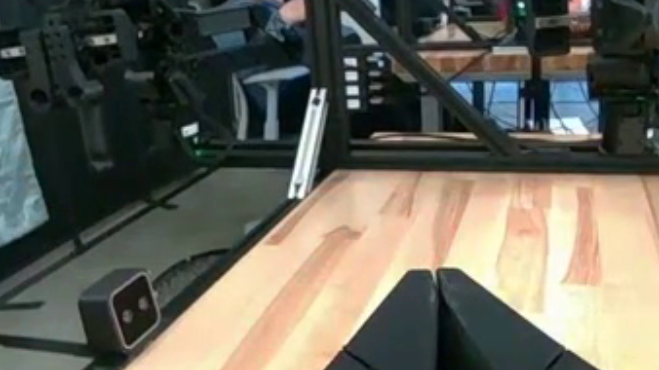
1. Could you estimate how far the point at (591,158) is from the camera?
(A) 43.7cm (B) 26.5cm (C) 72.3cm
(C)
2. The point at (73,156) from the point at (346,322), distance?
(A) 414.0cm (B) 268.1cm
(B)
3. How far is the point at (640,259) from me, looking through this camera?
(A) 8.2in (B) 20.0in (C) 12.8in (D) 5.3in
(B)
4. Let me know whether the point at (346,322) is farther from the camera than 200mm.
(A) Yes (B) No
(A)
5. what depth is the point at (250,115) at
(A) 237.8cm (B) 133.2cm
(A)
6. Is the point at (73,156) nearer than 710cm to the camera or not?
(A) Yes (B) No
(A)
